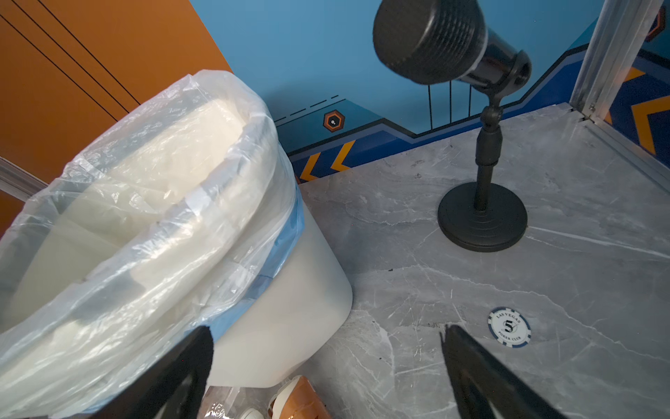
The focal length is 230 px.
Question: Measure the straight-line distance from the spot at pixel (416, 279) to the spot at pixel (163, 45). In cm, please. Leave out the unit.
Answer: 53

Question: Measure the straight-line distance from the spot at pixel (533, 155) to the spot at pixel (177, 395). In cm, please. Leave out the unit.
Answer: 52

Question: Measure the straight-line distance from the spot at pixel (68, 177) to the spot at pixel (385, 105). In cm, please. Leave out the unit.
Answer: 48

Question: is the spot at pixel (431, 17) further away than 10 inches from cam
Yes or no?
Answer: No.

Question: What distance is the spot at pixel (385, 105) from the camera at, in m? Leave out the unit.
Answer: 0.46

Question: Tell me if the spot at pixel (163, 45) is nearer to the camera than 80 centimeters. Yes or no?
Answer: Yes.

